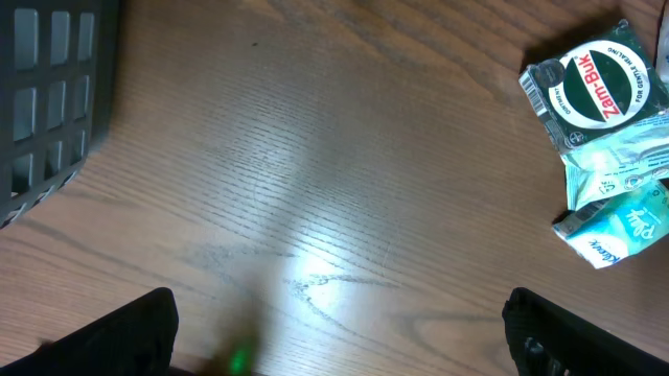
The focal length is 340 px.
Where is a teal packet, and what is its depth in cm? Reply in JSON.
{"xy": [619, 224], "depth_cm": 25.2}
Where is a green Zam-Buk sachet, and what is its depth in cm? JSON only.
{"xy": [596, 90], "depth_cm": 21.3}
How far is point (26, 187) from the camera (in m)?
0.178
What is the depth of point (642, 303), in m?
0.319
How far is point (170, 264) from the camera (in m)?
0.313
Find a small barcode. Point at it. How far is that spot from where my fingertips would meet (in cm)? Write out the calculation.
Where the fingertips would meet: pixel (333, 308), depth ≈ 9.5 cm
Small barcode: pixel (528, 85), depth ≈ 23.0 cm
Forward = object depth - fingertip depth = 23.0 - 9.5 = 13.5 cm
Right of the fingertips ≈ 13.2 cm
Down from the fingertips ≈ -10.5 cm
Distance = √(forward² + right² + down²) = √(13.5² + 13.2² + (-10.5)²) = 21.6 cm
